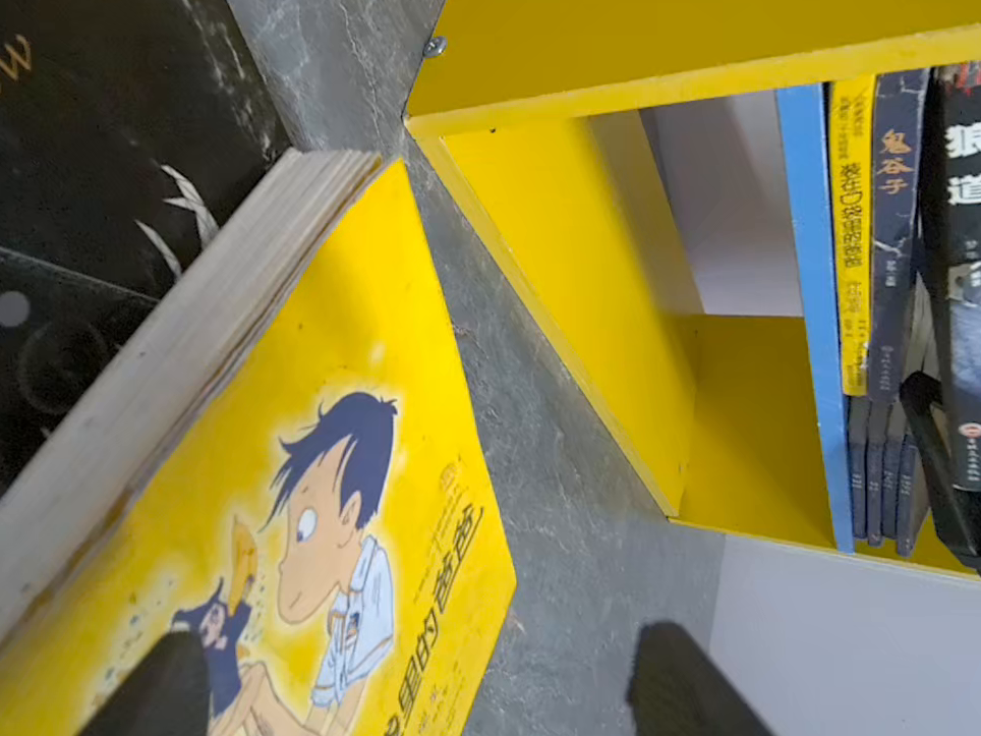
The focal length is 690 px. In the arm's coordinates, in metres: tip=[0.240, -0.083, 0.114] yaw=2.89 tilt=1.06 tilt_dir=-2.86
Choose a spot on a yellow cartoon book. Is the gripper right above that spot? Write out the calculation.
Yellow cartoon book: pixel (250, 502)
Spot straight below the gripper: (166, 589)
Gap right in the picture ≈ 0.020 m
Gap up in the picture ≈ 0.009 m
Picture right, in the arm's axes = (cos(yaw), sin(yaw)) = (cos(2.89), sin(2.89)) = (-0.969, 0.249)
Picture up, in the arm's axes = (-sin(yaw), cos(yaw)) = (-0.249, -0.969)
Move = gap right × picture right + gap up × picture up = 0.020 × (-0.969, 0.249) + 0.009 × (-0.249, -0.969) = (-0.022, -0.004) m
Goal = tip + move = (0.240, -0.083) + (-0.022, -0.004) = (0.218, -0.087) m
Distance to move = √((-0.022)² + (-0.004)²) = 0.022 m
Lined up (within 0.02 m)? 0.022 ≥ 0.02, so no
